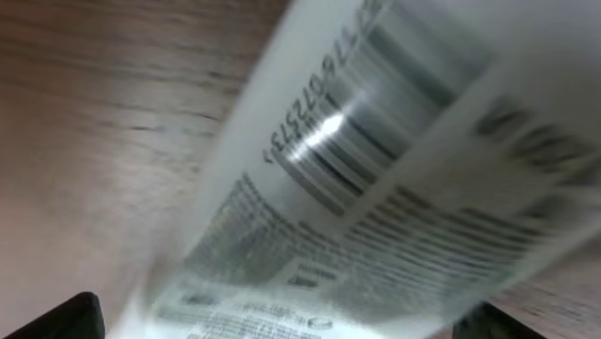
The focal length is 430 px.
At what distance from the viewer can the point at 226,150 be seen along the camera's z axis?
0.11 m

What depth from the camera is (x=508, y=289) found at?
0.324ft

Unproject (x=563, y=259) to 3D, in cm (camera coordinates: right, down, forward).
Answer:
(5.4, 1.9, 9.1)

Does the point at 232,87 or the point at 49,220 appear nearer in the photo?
the point at 232,87

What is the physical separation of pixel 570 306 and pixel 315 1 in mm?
85

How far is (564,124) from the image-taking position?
7.9 centimetres

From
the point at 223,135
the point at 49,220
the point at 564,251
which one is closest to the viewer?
the point at 564,251

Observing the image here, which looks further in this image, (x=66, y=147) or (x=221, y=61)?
(x=66, y=147)

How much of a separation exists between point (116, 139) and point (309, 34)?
73 mm

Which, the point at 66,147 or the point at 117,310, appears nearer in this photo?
the point at 66,147

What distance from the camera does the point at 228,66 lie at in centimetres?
10.3

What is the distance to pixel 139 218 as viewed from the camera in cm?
13.9

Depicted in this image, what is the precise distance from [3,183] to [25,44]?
6.7 centimetres

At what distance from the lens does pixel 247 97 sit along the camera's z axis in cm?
10.4

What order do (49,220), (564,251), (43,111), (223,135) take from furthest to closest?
(49,220)
(43,111)
(223,135)
(564,251)

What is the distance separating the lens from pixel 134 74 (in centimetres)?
11.5

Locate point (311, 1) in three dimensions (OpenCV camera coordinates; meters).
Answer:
(0.002, -0.035, 0.088)

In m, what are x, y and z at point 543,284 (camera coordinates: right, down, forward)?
(0.052, 0.025, 0.095)

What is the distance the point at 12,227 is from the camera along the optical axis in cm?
17.5

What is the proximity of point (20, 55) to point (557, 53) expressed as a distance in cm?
14.6

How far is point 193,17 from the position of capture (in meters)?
0.10

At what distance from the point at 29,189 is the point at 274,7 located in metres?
0.13

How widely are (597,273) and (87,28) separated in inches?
5.39
